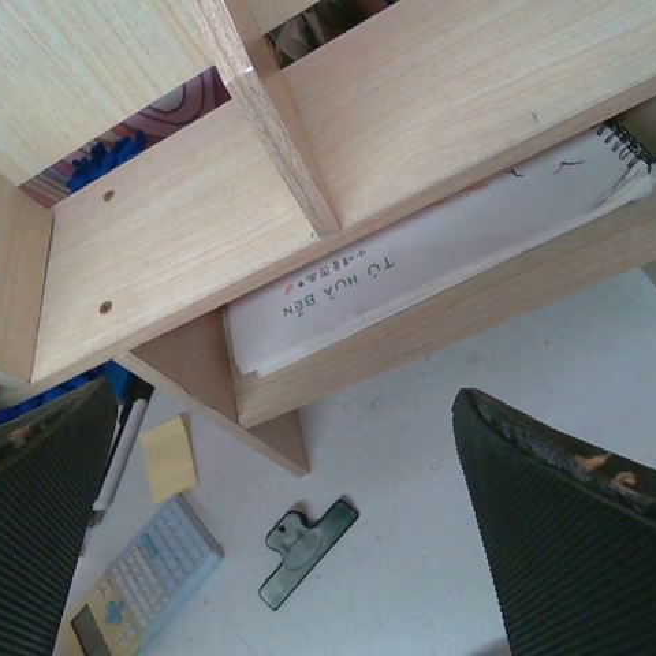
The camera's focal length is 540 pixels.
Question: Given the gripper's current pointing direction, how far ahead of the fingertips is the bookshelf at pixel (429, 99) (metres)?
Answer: 0.173 m

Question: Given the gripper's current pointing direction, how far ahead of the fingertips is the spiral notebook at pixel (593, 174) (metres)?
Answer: 0.201 m

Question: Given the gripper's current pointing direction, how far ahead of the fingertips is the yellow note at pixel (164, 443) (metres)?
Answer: 0.182 m

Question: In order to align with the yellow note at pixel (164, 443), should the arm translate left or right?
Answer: Left

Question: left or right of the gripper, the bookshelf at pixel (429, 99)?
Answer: Right

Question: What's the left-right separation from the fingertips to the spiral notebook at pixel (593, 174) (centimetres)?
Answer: 18.3 cm right

